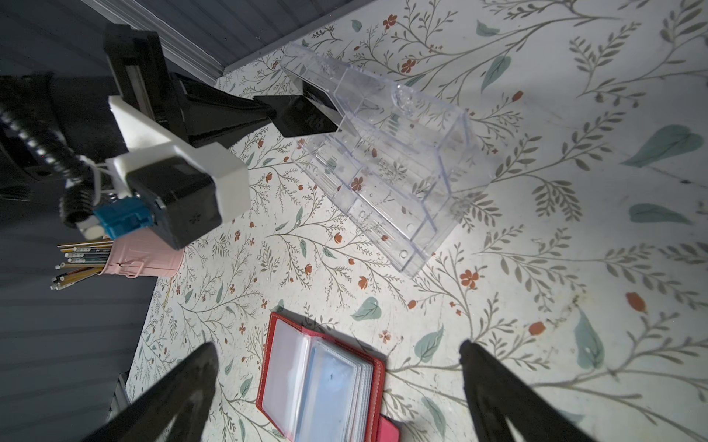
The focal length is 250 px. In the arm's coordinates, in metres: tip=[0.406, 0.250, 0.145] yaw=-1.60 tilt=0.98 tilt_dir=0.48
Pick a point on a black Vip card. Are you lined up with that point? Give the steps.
Black Vip card: pixel (302, 114)
Going straight down, the gripper lands at: (443, 336)
Error right in the picture ≈ -0.070 m
Error up in the picture ≈ 0.168 m
Picture right, in the arm's axes = (cos(yaw), sin(yaw)) = (cos(-1.60), sin(-1.60)) = (-0.029, -1.000)
Picture up, in the arm's axes = (-sin(yaw), cos(yaw)) = (1.000, -0.029)
Move = error right · picture right + error up · picture up = -0.070 · (-0.029, -1.000) + 0.168 · (1.000, -0.029) = (0.170, 0.065) m
Goal = tip + move = (0.406, 0.250) + (0.170, 0.065) = (0.576, 0.315) m
Length of the move = √(0.170² + 0.065²) = 0.182 m
Lined up (within 0.02 m)? 0.182 ≥ 0.02, so no
